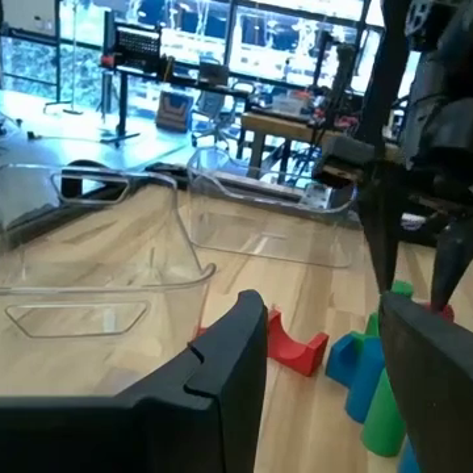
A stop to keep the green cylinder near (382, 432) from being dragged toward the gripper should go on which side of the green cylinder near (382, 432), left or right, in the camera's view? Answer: left
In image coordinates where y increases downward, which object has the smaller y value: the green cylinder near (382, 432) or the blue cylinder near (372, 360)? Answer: the blue cylinder
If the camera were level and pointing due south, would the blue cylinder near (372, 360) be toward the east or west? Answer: west
